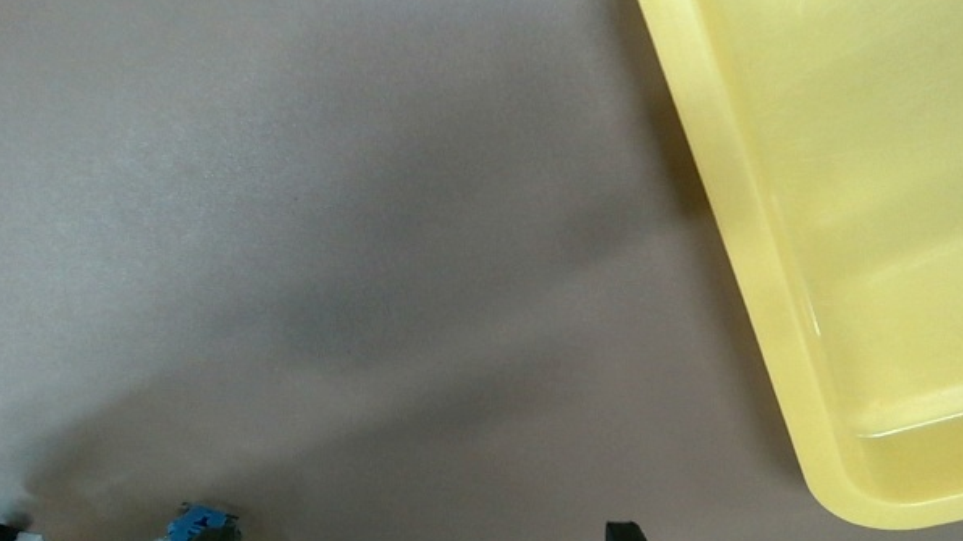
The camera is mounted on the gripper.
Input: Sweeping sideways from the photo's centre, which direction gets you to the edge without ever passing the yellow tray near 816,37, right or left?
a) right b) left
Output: b
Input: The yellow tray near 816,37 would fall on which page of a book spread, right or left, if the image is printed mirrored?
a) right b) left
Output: b
